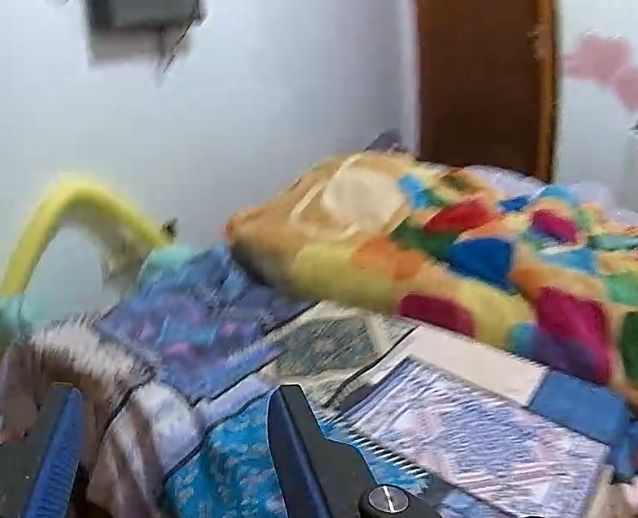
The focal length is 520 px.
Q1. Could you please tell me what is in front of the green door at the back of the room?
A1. The door at the back is actually brown rather than green, and a bed with a colourful blanket is in front of it.

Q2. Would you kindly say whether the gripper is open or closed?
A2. The gripper is open, with its two jaws apart.

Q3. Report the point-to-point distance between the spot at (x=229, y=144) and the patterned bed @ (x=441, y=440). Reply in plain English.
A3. 61.1 in or so.

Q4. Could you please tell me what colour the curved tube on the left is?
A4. The curved tube on the left is yellow.

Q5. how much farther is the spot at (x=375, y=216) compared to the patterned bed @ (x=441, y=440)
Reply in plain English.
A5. About 19.0 in further away.

